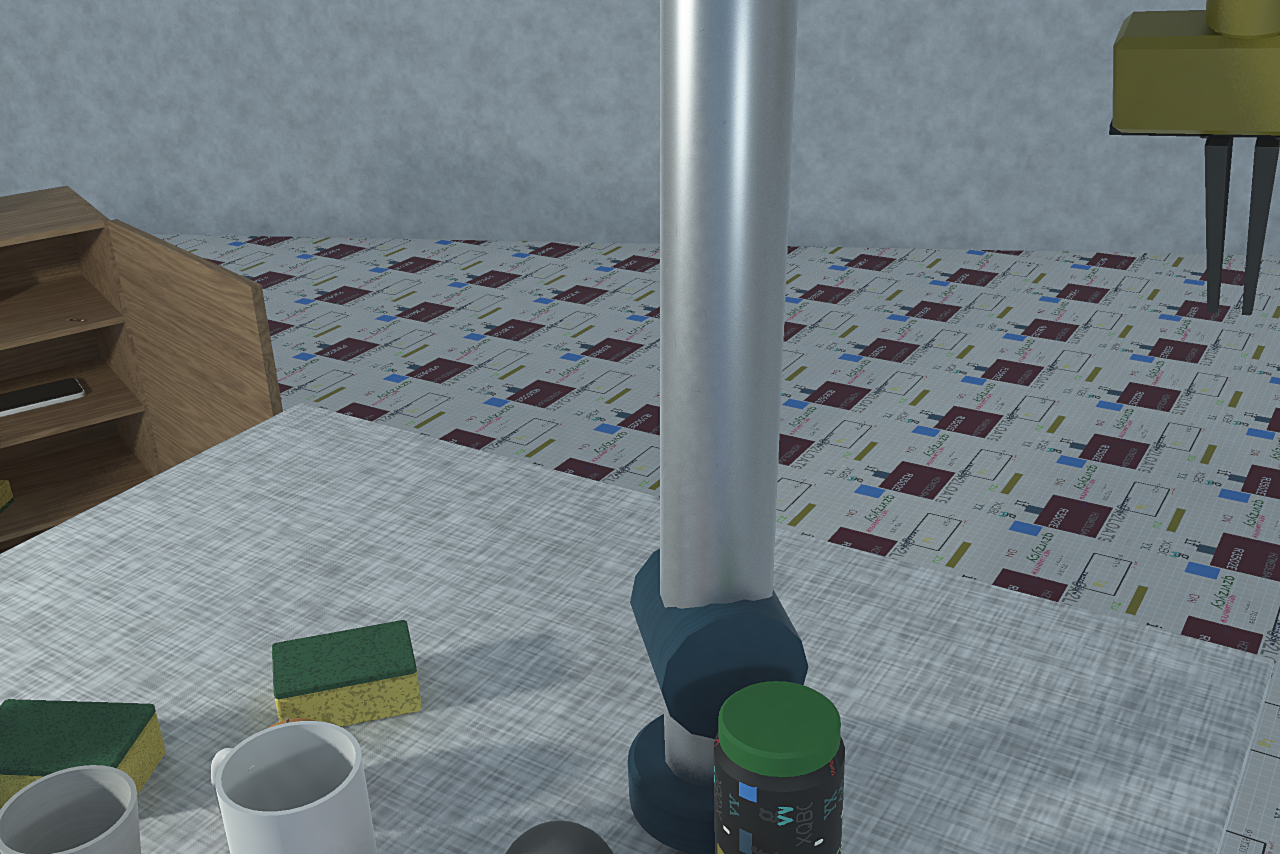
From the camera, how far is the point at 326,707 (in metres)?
0.861

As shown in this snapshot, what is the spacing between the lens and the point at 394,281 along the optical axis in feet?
12.280

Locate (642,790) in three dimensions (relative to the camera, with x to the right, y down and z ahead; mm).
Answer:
(1, 213, 758)

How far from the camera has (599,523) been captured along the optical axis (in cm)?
111.1

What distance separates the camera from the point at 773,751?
626mm

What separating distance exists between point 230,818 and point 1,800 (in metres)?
0.233

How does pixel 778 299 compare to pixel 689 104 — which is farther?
pixel 778 299

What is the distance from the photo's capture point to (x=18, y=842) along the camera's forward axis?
699mm

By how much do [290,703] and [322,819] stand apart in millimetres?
209

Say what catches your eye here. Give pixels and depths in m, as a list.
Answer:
- jar (778, 772): 0.628 m
- sponge (75, 740): 0.806 m

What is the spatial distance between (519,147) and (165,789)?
328.8cm

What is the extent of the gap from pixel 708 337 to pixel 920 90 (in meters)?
3.238

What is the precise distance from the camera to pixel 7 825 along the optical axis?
0.692 meters

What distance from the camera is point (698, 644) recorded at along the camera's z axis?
690 millimetres

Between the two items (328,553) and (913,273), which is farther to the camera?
(913,273)

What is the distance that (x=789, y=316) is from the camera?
337.0 cm

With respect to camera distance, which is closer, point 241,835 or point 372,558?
point 241,835

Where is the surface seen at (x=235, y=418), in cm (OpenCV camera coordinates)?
(-52.5, -1.1, 167.9)
